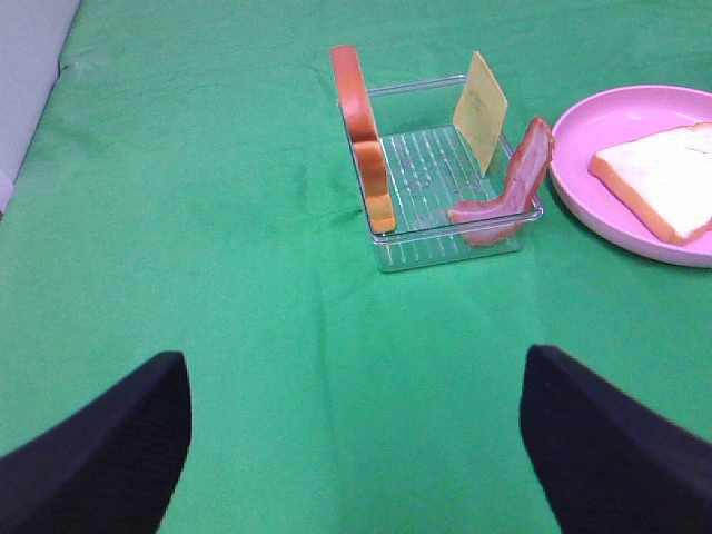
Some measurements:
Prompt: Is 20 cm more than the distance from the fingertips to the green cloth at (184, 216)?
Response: no

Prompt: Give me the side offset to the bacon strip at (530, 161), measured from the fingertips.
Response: The lateral shift required before the jaws line up with the bacon strip at (530, 161) is 14.1 cm to the right.

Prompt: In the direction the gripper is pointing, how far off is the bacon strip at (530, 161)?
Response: Counting only the direction the gripper points, the bacon strip at (530, 161) is ahead of the jaw tips by 31.7 cm.

